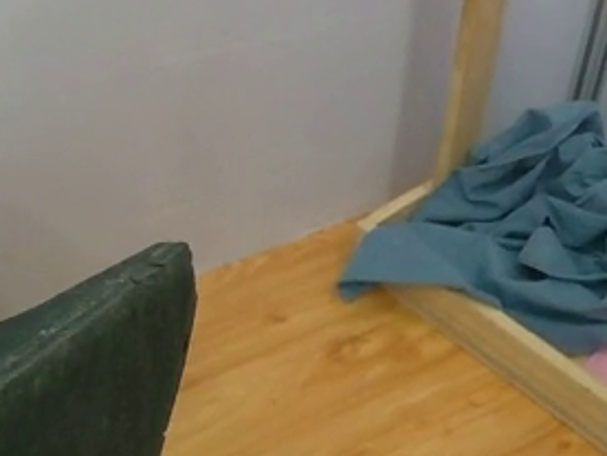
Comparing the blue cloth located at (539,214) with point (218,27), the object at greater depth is the blue cloth located at (539,214).
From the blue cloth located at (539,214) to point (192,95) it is thirty-four centimetres.
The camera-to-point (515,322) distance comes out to seventy-four centimetres.
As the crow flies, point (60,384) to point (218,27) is sixty-two centimetres.
